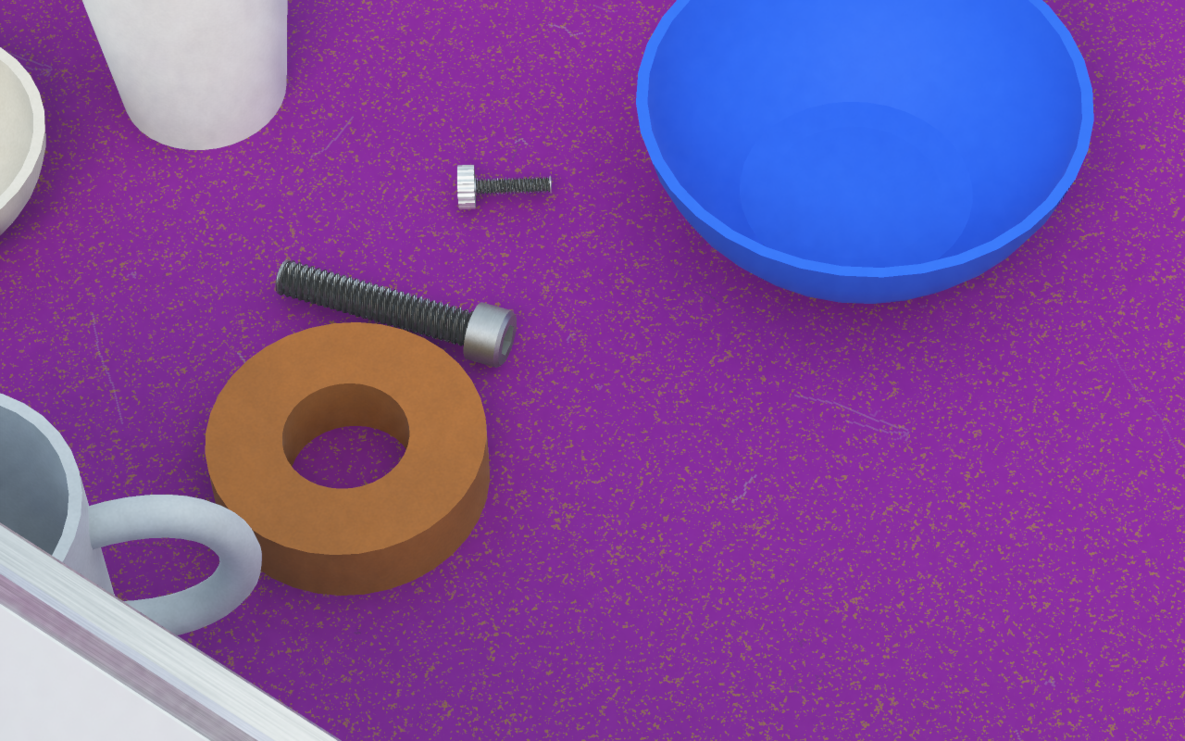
Is the bowl seen at (x=865, y=135) out past 40 cm from the camera? (yes/no)
Yes

Looking at this photo, what's the depth of the spot at pixel (x=530, y=528)?
74.2 cm

From the camera, how far is the bolt seen at (x=405, y=311)?
76.8 cm

What's the distance from my viewpoint to the spot at pixel (x=155, y=147)?
81.7 cm

